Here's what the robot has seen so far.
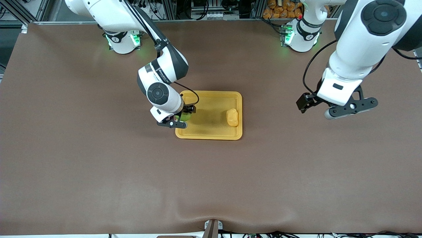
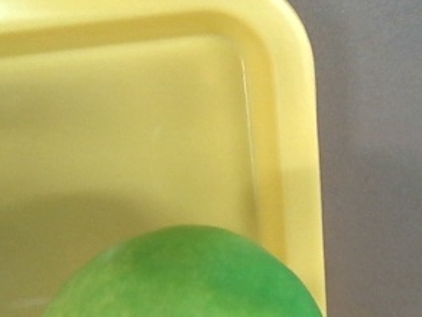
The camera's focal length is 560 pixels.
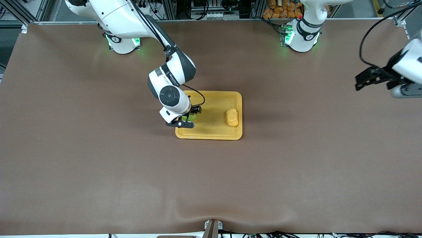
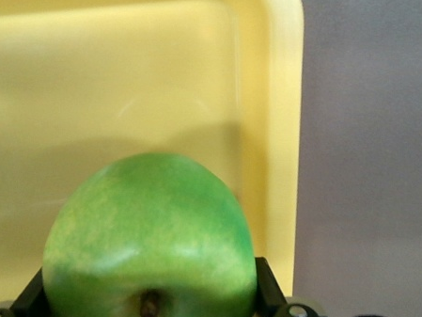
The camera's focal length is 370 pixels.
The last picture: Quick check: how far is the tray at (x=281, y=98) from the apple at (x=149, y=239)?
about 8.1 centimeters

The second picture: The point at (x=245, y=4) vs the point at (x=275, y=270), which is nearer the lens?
the point at (x=275, y=270)

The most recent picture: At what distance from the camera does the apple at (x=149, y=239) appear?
about 11.1 centimeters

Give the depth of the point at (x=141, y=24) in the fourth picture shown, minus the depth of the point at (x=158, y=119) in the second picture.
-6.1 centimeters

